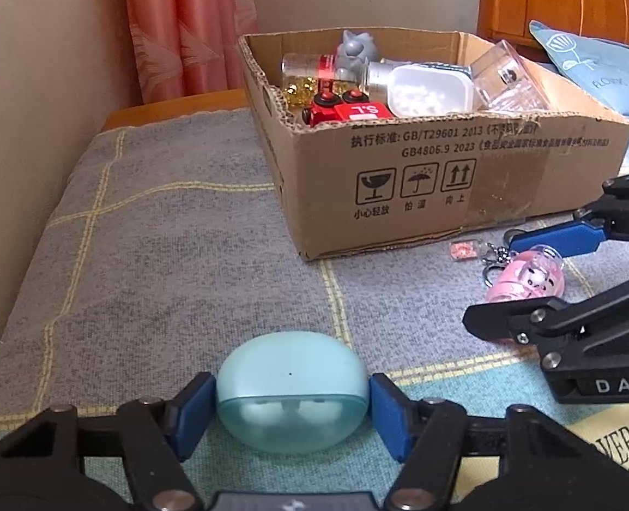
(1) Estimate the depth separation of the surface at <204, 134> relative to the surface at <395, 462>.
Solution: Approx. 0.185 m
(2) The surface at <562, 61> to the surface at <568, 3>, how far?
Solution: Approx. 0.282 m
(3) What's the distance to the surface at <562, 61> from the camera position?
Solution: Approx. 0.910 m
